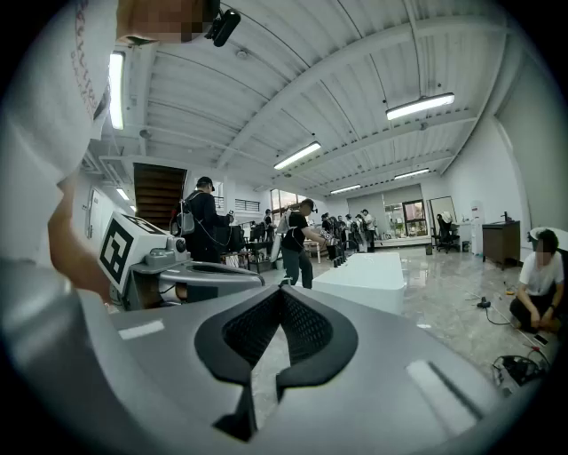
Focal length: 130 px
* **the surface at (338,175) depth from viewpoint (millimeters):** 4119
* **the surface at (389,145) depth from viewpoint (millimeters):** 2369
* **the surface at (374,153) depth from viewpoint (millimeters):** 2759
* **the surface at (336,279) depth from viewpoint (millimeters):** 1073
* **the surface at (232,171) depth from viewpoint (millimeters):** 3190
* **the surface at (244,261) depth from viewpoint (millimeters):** 3513
